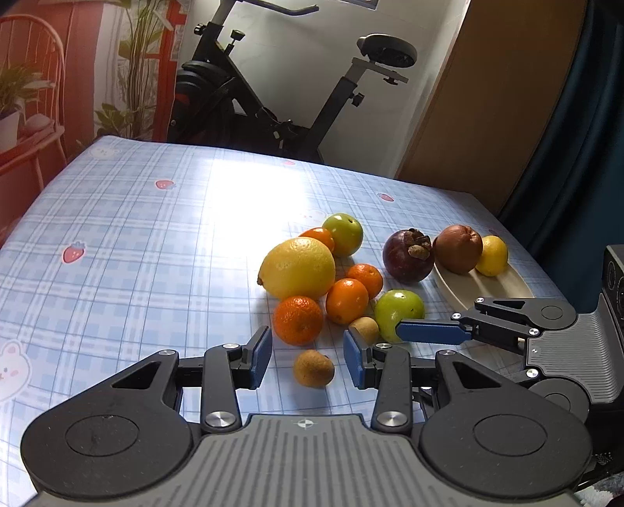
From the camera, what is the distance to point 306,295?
22.9cm

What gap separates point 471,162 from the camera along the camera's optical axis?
0.635m

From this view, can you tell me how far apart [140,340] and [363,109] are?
50.92 inches

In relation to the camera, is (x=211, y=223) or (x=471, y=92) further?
(x=471, y=92)

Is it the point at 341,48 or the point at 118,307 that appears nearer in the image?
the point at 118,307

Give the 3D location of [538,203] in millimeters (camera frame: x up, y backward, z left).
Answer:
(164, -588, -620)

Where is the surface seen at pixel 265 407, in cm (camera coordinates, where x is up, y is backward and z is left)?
(-9.6, -17.9, 2.8)

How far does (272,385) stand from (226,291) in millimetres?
92

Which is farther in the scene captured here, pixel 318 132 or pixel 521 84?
pixel 318 132

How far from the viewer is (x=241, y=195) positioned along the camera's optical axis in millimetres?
363

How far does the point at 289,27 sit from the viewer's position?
3.202 ft

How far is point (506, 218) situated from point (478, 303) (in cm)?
67.1

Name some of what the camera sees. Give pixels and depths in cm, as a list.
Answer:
- small lemon (492,256): 34.4 cm
- plate (503,285): 36.7 cm
- red apple (459,249): 32.5 cm
- mangosteen (408,256): 28.6 cm
- exercise bike (239,82): 92.5 cm
- big lemon (298,268): 22.4 cm

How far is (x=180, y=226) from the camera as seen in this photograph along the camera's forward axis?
0.949ft

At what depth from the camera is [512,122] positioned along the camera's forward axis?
0.533m

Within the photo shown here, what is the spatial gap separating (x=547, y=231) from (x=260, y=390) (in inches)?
30.25

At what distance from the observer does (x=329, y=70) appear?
3.548 feet

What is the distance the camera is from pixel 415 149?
0.661 metres
